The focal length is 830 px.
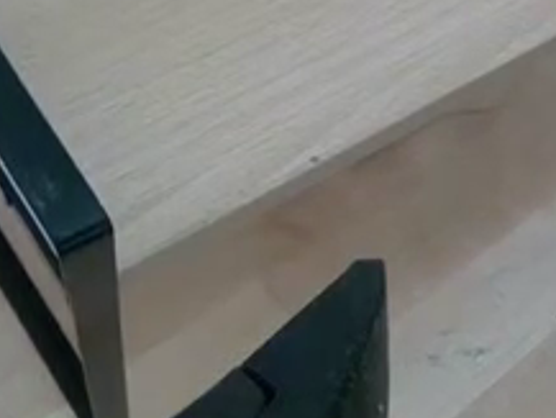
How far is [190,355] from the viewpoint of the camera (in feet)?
1.110

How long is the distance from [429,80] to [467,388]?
0.163m

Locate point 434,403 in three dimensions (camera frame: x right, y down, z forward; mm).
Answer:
(65, 79, 340)

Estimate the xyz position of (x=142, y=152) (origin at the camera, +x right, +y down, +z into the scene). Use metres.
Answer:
(-0.032, -0.014, 0.209)

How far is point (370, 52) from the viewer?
23.2 cm

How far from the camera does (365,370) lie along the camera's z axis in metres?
0.082

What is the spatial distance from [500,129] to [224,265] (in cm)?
15.6

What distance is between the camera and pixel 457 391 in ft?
1.125

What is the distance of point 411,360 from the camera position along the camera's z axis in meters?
0.347

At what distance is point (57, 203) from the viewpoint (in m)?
0.165

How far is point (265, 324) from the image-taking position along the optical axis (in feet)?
1.140

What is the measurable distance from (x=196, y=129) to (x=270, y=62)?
0.096 feet

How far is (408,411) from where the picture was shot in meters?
0.337

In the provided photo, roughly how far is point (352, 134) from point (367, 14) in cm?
4.2

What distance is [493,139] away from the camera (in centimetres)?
40.3

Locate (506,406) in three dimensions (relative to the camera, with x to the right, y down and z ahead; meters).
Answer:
(0.096, 0.082, 0.342)

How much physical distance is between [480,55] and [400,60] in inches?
1.00

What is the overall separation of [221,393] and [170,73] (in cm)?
15.7
